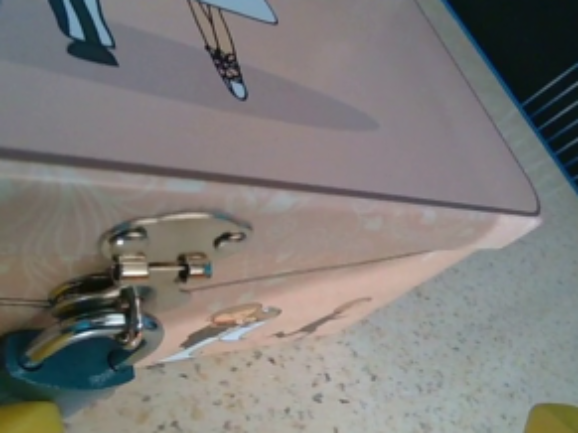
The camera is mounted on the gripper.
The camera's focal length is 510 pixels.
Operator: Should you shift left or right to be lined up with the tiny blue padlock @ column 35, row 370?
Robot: Left
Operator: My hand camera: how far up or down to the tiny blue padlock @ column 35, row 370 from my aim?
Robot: Up by 18 millimeters
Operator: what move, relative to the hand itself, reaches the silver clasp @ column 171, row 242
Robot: Left by 17 millimeters; up by 40 millimeters; back by 3 millimeters
